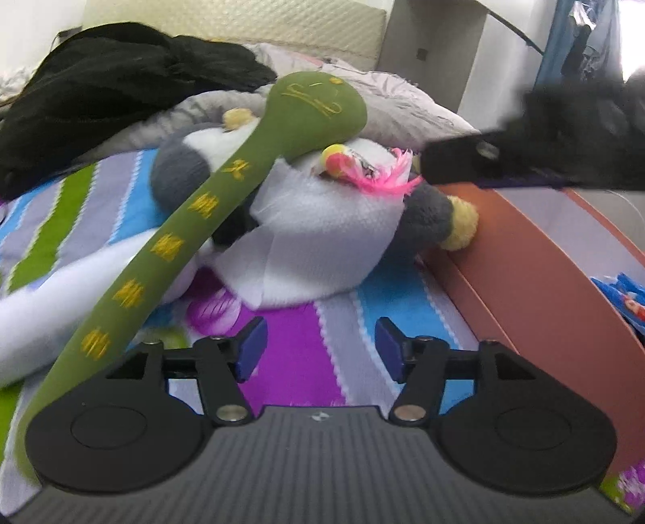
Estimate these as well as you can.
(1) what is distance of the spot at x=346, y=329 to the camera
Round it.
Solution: 10 inches
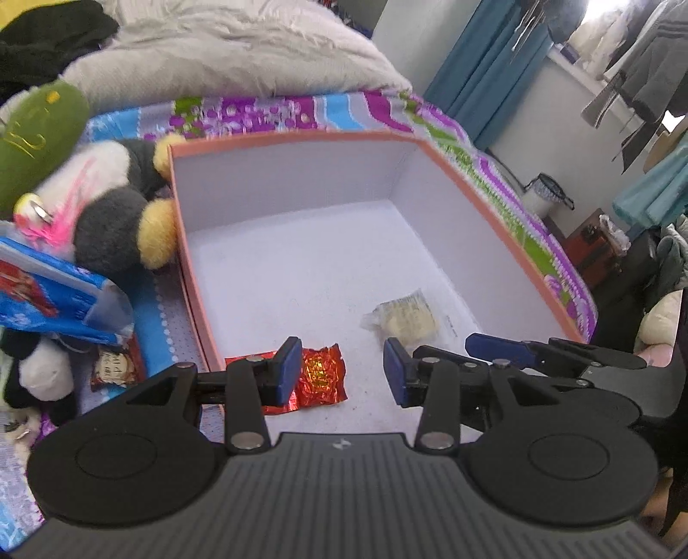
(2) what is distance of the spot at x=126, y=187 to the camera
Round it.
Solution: 9 inches
